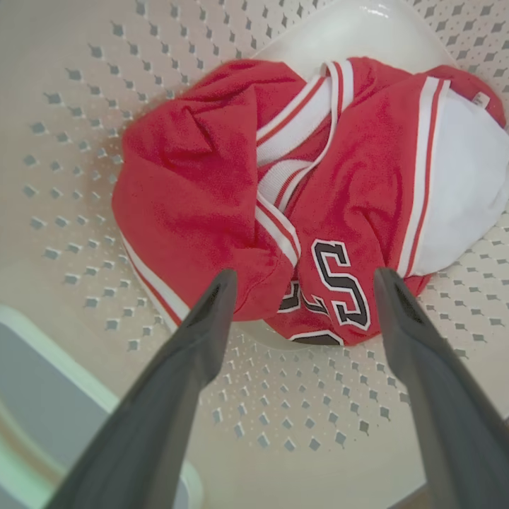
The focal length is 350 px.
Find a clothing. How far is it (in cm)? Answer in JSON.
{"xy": [302, 182], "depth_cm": 21.4}
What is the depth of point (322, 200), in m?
0.210
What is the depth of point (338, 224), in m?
0.210
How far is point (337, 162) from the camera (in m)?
0.208
